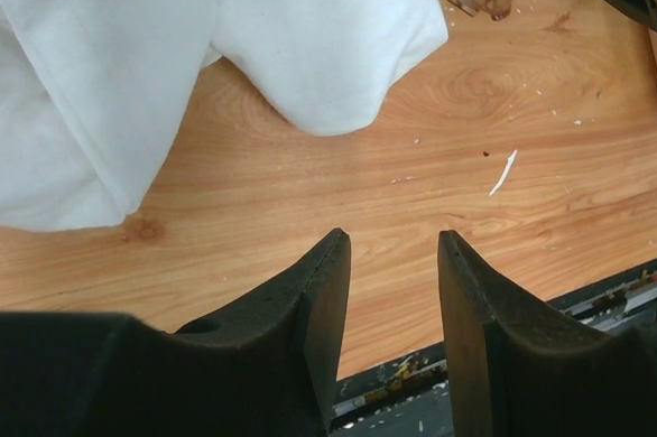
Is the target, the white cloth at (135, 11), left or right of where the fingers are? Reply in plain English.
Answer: That's left.
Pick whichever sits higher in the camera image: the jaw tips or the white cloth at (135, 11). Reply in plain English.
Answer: The white cloth at (135, 11) is higher in the camera image.
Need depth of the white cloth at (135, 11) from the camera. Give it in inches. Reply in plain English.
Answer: I'd say 5.8 inches.
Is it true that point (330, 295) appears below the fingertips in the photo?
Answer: Yes.
